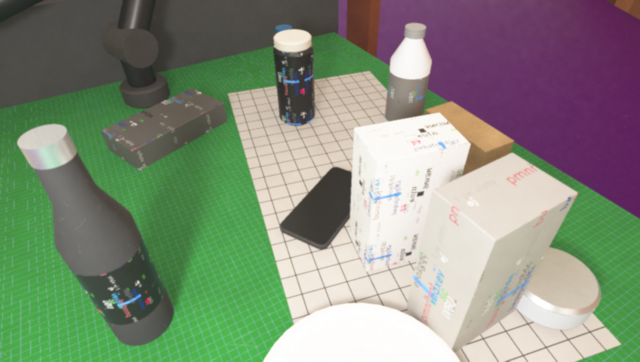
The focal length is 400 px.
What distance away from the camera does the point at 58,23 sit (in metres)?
0.73

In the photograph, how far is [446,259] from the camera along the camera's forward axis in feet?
1.10

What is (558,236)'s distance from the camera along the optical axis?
50.1 centimetres

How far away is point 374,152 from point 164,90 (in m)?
0.54

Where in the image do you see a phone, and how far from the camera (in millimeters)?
(321, 210), 529 millimeters

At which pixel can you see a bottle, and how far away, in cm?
[99, 240], 31.3 cm

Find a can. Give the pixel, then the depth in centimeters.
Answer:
(560, 292), 39.8 centimeters

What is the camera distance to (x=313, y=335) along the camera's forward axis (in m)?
0.39

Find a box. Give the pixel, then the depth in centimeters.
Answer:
(399, 184), 38.6 centimeters

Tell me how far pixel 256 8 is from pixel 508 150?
2.070ft

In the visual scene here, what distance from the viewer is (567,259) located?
0.43m

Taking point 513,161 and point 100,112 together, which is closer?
point 513,161

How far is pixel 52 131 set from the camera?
0.28 m

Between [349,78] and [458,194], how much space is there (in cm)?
56.4

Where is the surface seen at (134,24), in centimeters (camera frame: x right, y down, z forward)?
(-31.4, -26.5, 68.5)

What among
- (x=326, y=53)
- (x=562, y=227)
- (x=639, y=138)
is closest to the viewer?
(x=562, y=227)

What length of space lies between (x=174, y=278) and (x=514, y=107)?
7.090 ft

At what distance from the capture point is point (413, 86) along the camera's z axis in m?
0.62

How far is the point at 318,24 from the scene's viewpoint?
3.265ft

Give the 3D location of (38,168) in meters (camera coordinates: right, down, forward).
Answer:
(-0.191, -0.008, 0.274)

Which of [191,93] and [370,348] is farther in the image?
[191,93]
